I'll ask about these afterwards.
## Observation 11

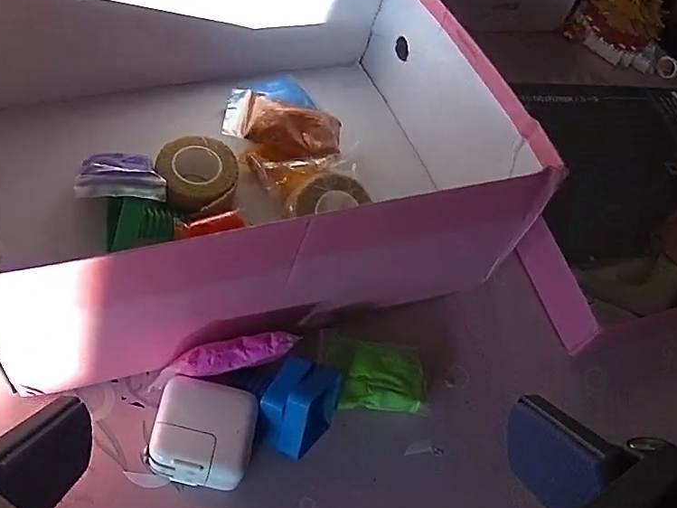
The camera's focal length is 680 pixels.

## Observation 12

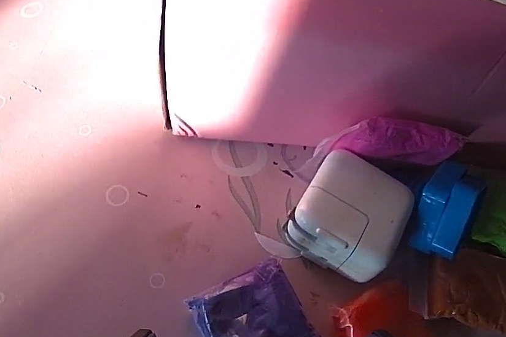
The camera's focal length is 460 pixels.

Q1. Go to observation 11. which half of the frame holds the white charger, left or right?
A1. left

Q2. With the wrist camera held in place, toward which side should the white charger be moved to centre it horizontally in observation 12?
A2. left

